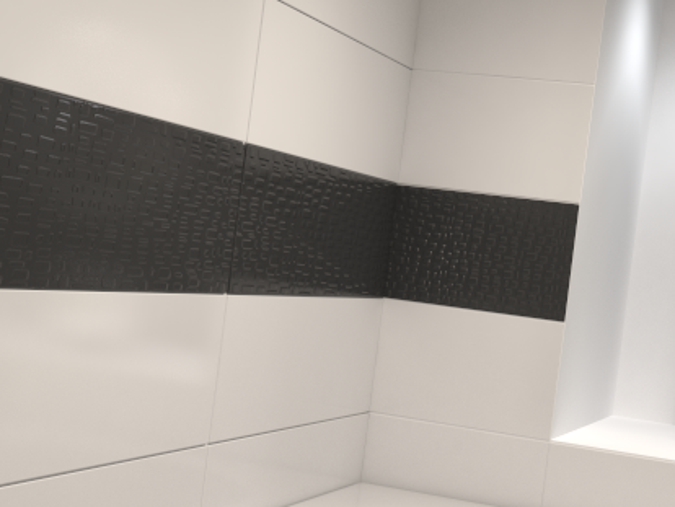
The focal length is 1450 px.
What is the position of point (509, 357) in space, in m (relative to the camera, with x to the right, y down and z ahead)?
(0.41, 0.25, 3.40)

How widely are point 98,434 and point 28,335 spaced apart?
286 millimetres

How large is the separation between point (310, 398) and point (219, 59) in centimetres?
90

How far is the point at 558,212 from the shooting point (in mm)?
3371

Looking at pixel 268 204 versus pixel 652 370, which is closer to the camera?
pixel 268 204

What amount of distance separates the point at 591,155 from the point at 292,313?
0.89 metres

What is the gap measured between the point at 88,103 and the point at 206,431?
2.49 ft

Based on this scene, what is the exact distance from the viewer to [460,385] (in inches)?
135

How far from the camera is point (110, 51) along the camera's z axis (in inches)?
86.2

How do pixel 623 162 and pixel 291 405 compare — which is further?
pixel 623 162

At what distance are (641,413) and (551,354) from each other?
87cm

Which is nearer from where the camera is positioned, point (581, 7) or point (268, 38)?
point (268, 38)

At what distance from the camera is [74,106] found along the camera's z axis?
6.94ft

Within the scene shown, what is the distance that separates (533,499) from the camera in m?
3.37

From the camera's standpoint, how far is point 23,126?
2.00 meters

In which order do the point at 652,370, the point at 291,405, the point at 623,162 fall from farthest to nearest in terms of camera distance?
the point at 652,370 > the point at 623,162 > the point at 291,405

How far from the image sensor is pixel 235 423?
9.13 ft

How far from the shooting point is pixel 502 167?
135 inches

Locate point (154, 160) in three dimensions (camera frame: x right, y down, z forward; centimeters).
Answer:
(-30, -15, 236)

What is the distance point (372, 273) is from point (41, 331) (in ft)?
4.63

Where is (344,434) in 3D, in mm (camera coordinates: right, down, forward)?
(18, 422, 3372)

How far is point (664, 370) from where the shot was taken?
410 centimetres

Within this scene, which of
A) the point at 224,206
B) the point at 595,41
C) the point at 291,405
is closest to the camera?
the point at 224,206
